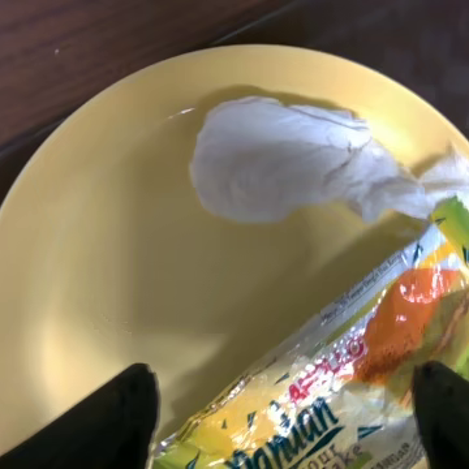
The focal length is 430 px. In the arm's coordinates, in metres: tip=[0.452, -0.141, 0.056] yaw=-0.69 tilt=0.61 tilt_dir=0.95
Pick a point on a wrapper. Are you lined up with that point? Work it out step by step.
Wrapper: pixel (312, 412)
Spot straight below the gripper: (284, 360)
Offset right in the picture ≈ 0.009 m
Offset up in the picture ≈ -0.014 m
Picture right, in the arm's axes = (cos(yaw), sin(yaw)) = (cos(-0.69), sin(-0.69)) = (0.771, -0.637)
Picture up, in the arm's axes = (-sin(yaw), cos(yaw)) = (0.637, 0.771)
Move = offset right · picture right + offset up · picture up = 0.009 · (0.771, -0.637) + (-0.014) · (0.637, 0.771) = (-0.002, -0.017) m
Target = tip + move = (0.452, -0.141) + (-0.002, -0.017) = (0.450, -0.158) m
Distance to move = √((-0.002)² + (-0.017)²) = 0.017 m
Lined up (within 0.02 m)? 0.017 < 0.02, so yes
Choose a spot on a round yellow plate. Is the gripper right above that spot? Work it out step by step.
Round yellow plate: pixel (127, 280)
Spot straight below the gripper: (284, 360)
Offset right in the picture ≈ -0.060 m
Offset up in the picture ≈ 0.026 m
Picture right, in the arm's axes = (cos(yaw), sin(yaw)) = (cos(-0.69), sin(-0.69)) = (0.771, -0.637)
Picture up, in the arm's axes = (-sin(yaw), cos(yaw)) = (0.637, 0.771)
Move = offset right · picture right + offset up · picture up = -0.060 · (0.771, -0.637) + 0.026 · (0.637, 0.771) = (-0.030, 0.058) m
Target = tip + move = (0.452, -0.141) + (-0.030, 0.058) = (0.422, -0.083) m
Distance to move = √((-0.030)² + 0.058²) = 0.065 m
Lined up (within 0.02 m)? 0.065 ≥ 0.02, so no
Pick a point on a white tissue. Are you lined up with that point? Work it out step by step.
White tissue: pixel (285, 156)
Spot straight below the gripper: (284, 360)
Offset right in the picture ≈ 0.000 m
Offset up in the picture ≈ 0.066 m
Picture right, in the arm's axes = (cos(yaw), sin(yaw)) = (cos(-0.69), sin(-0.69)) = (0.771, -0.637)
Picture up, in the arm's axes = (-sin(yaw), cos(yaw)) = (0.637, 0.771)
Move = offset right · picture right + offset up · picture up = 0.000 · (0.771, -0.637) + 0.066 · (0.637, 0.771) = (0.042, 0.051) m
Target = tip + move = (0.452, -0.141) + (0.042, 0.051) = (0.494, -0.090) m
Distance to move = √(0.042² + 0.051²) = 0.066 m
Lined up (within 0.02 m)? 0.066 ≥ 0.02, so no
